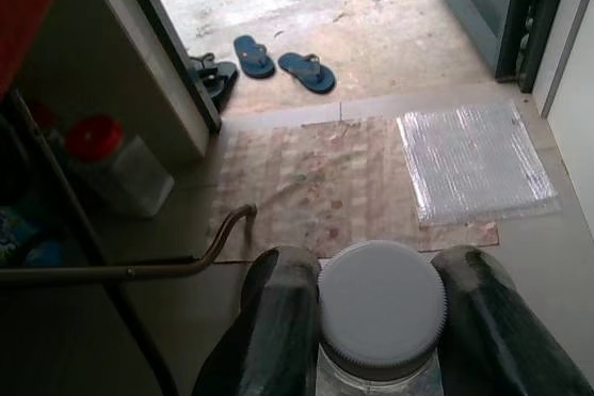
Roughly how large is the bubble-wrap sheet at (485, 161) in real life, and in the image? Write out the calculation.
Actual size ≈ 28.6 cm
Edge pixels: (409, 171), (537, 155)
Size in the image = sqrt((537 - 409)^2 + (171 - 155)^2) = 129 px
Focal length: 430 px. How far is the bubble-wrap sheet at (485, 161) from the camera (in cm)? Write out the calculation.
Depth = focal length * actual size / size in the image = 430 * 28.6 / 129 = 95.3 cm
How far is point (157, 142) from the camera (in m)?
1.03
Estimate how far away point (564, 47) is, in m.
0.86
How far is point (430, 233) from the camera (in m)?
0.91
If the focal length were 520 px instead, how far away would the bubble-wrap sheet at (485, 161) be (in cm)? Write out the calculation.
Depth = focal length * actual size / size in the image = 520 * 28.6 / 129 = 115.3 cm
